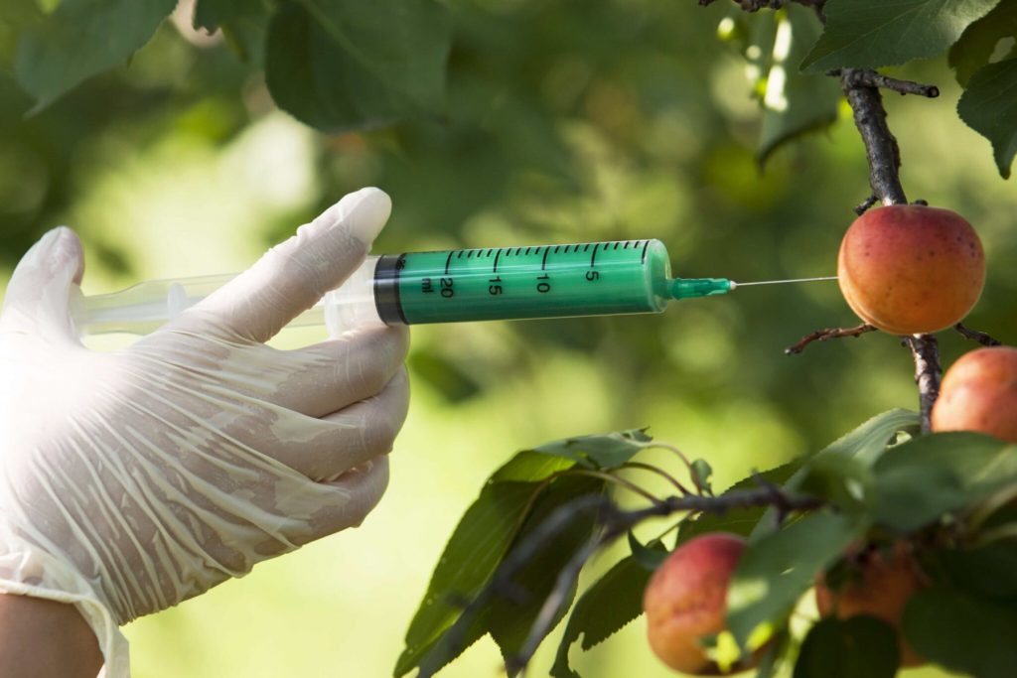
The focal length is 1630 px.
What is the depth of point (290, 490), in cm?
55.8
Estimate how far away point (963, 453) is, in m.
0.35
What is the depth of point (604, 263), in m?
0.52
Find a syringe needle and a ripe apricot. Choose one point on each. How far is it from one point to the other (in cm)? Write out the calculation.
Syringe needle: at (783, 282), depth ≈ 52.4 cm
Ripe apricot: at (910, 268), depth ≈ 41.6 cm
Difference in the image plane ≈ 1.4 cm
Depth difference = 52.4 - 41.6 = 10.8 cm
Total distance = sqrt(difference in the image plane^2 + depth difference^2) = sqrt(1.4^2 + 10.8^2) = 10.9 cm
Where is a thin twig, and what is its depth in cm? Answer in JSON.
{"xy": [884, 82], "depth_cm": 46.2}
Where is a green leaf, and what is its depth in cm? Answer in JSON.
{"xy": [851, 450], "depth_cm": 43.0}
